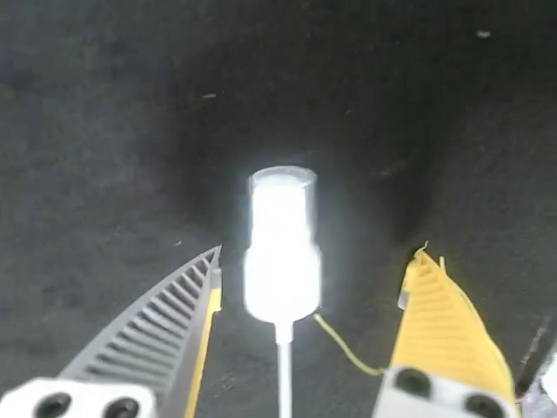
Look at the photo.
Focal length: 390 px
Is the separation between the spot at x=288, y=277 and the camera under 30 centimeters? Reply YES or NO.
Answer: YES
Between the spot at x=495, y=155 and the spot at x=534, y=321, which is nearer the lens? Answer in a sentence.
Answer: The spot at x=495, y=155 is in front.
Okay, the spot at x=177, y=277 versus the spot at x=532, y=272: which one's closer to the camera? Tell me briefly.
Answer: The spot at x=177, y=277.
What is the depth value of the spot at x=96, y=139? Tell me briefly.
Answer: Estimated at 11.6 centimeters.
